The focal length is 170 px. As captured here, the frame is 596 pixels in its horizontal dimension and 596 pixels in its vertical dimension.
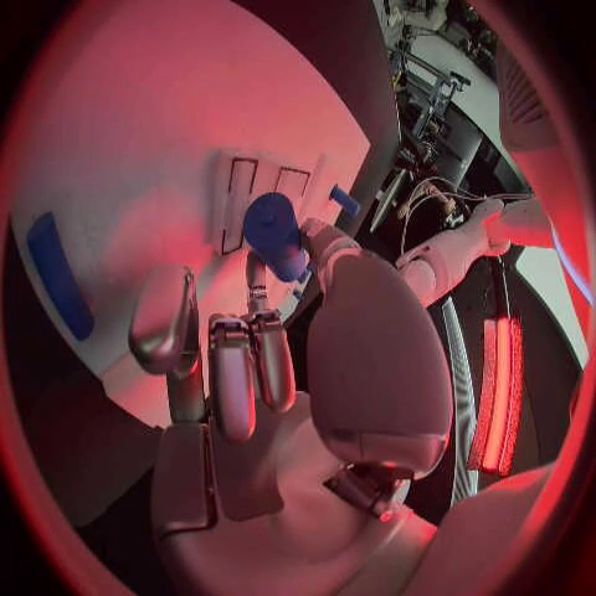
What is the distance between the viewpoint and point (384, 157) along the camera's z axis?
35.3cm

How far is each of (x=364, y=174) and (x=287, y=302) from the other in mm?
279

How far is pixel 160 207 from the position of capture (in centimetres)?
6.6

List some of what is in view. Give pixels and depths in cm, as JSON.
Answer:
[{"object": "short blue peg", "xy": [344, 200], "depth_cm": 20.2}]

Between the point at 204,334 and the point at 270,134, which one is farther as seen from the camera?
the point at 204,334

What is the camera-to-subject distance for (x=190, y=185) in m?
0.074

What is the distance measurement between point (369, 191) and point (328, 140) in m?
0.350

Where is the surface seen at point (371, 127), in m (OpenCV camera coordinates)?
(0.125, -0.220, 0.201)

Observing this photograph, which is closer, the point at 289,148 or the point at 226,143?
the point at 226,143

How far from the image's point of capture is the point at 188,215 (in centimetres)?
8.3

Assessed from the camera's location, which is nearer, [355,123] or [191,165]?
[191,165]

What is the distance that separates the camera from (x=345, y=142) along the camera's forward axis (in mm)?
171

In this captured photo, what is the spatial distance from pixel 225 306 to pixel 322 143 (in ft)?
0.546

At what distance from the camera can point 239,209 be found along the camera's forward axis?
10.0 cm

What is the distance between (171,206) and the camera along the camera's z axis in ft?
0.233

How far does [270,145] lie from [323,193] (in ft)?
0.384

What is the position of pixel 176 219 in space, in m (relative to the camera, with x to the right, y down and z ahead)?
(-0.067, -0.035, 0.078)

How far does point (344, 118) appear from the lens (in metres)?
0.140
